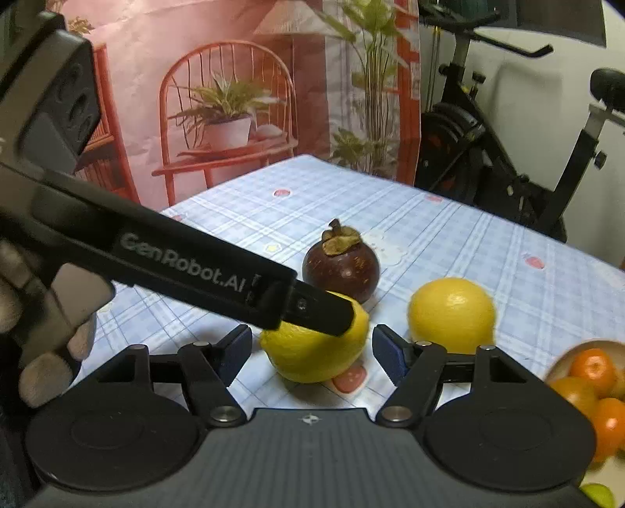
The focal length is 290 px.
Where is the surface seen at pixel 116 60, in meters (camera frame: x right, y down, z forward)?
(-0.536, -0.548, 0.539)

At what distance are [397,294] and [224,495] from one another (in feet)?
0.715

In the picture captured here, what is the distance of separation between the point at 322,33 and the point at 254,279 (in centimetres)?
93.7

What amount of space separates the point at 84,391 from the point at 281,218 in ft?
1.037

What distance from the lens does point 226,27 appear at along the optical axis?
2.007ft

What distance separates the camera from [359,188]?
42.4 centimetres

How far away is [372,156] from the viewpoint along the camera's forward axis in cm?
99.9

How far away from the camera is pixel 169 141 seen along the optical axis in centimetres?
74.1

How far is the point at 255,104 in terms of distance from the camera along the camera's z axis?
2.554 ft

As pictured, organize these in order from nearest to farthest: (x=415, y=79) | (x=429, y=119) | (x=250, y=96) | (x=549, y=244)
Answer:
(x=549, y=244) < (x=250, y=96) < (x=415, y=79) < (x=429, y=119)

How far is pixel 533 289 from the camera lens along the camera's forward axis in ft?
0.713

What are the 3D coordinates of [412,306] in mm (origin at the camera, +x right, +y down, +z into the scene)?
(65, 31, 172)

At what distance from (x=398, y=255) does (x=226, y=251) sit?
219 millimetres

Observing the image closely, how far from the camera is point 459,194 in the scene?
103.9 cm

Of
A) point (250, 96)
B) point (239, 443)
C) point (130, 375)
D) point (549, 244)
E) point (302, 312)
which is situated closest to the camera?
point (239, 443)

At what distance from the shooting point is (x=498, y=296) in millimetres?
218

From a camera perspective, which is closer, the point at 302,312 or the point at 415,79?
the point at 302,312

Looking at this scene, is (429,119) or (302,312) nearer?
(302,312)

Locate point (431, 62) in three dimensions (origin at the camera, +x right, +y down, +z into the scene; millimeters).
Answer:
(630, -994, 1147)

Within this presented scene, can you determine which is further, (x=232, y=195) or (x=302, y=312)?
(x=232, y=195)

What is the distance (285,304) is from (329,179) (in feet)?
1.253

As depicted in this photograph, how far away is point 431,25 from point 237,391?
1.086 metres

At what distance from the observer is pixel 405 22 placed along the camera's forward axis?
2.457 feet
